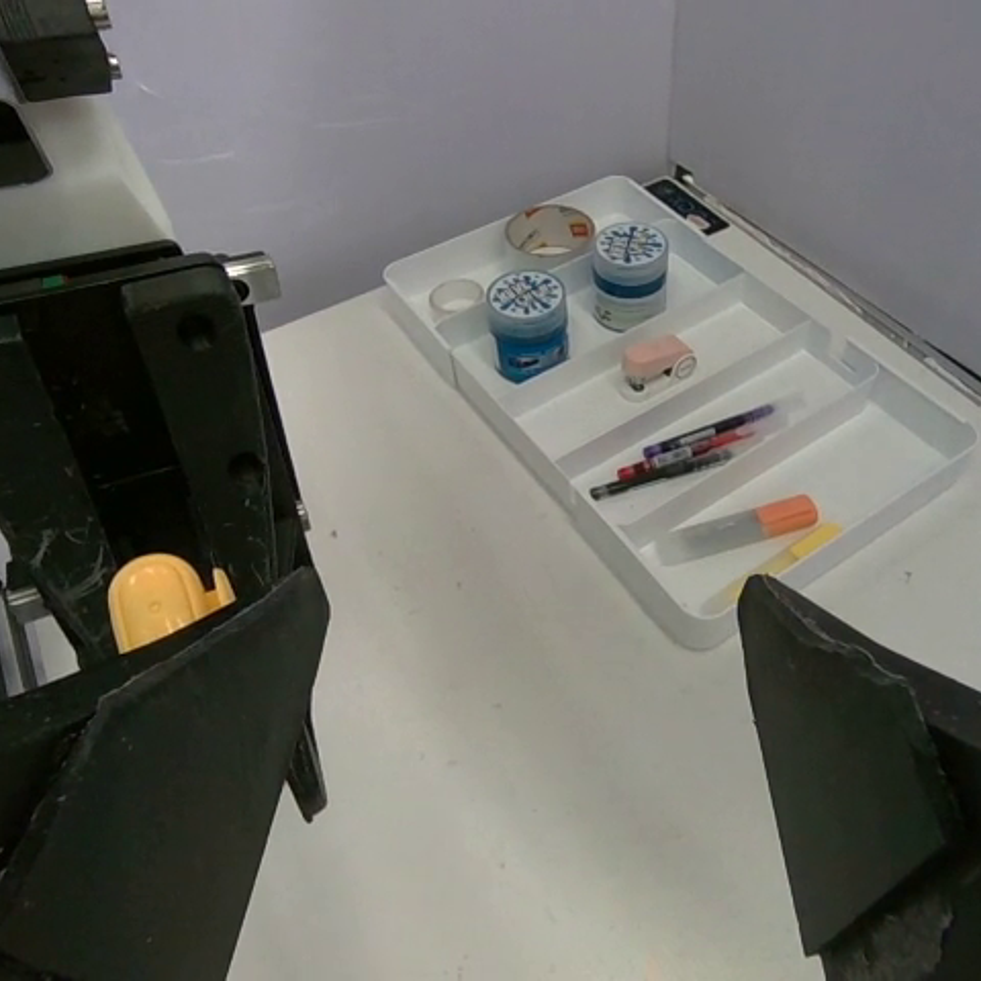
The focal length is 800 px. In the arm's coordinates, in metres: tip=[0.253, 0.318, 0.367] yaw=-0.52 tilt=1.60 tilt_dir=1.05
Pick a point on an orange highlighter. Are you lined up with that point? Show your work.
Orange highlighter: at (789, 516)
Going straight down, the gripper lands at: (575, 969)
Offset right in the picture ≈ 0.150 m
Offset up in the picture ≈ 0.275 m
Picture right, in the arm's axes = (cos(yaw), sin(yaw)) = (cos(-0.52), sin(-0.52)) = (0.868, -0.497)
Picture up, in the arm's axes = (-sin(yaw), cos(yaw)) = (0.497, 0.868)
Move = offset right * picture right + offset up * picture up = 0.150 * (0.868, -0.497) + 0.275 * (0.497, 0.868) = (0.267, 0.164) m
New position = tip + move = (0.253, 0.318) + (0.267, 0.164) = (0.520, 0.482) m
Distance to move = sqrt(0.267^2 + 0.164^2) = 0.313 m
Lined up (within 0.02 m)? 0.313 >= 0.02, so no
